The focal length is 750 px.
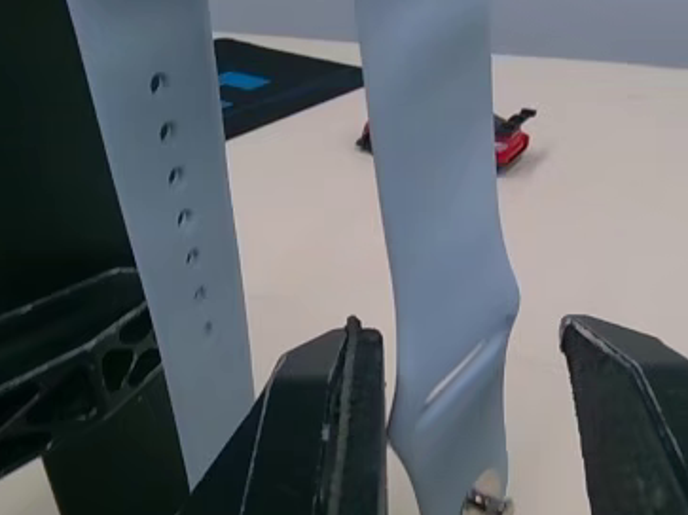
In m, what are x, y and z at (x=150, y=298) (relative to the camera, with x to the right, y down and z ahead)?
(-0.027, 0.006, 0.107)

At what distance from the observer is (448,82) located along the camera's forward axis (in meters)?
0.09

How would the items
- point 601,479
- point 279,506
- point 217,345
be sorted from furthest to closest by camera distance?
point 217,345
point 601,479
point 279,506

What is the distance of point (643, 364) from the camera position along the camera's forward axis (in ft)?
0.25

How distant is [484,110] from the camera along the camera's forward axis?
0.309 feet

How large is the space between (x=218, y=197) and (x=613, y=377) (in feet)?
0.20

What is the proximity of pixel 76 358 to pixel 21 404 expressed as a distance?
0.40 inches

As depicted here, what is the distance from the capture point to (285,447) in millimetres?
67

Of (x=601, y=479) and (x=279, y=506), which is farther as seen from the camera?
(x=601, y=479)

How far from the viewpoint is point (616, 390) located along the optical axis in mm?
78

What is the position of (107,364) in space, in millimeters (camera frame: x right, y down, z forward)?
(-38, 17, 123)

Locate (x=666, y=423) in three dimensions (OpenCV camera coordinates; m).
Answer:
(0.029, 0.015, 0.067)

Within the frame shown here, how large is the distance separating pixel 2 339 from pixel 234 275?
0.116ft

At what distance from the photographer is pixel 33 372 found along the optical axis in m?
0.11

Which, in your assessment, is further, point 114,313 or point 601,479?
point 114,313

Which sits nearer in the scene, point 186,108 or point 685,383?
point 685,383

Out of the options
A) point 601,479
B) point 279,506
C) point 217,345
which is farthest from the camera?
point 217,345

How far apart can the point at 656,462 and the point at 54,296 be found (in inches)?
3.63

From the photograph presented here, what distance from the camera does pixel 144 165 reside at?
0.10 m

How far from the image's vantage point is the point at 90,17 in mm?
88

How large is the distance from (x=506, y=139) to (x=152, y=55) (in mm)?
343

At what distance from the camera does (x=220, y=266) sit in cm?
11.4
